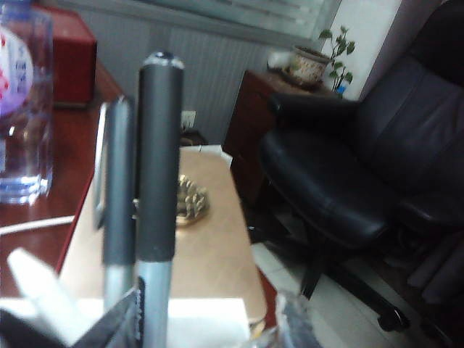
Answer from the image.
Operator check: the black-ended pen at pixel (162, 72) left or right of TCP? Confirmed: left.
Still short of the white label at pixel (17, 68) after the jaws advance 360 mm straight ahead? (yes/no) no
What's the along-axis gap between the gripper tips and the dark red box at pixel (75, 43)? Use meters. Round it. About 0.36 m.
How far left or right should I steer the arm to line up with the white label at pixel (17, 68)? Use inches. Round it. 6 in left to line up with the white label at pixel (17, 68).
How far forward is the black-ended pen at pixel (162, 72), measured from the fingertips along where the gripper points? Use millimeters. 21 mm or so.
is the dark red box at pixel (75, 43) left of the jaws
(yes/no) yes
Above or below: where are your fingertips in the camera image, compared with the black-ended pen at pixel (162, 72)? The fingertips appear below the black-ended pen at pixel (162, 72) in the camera image.
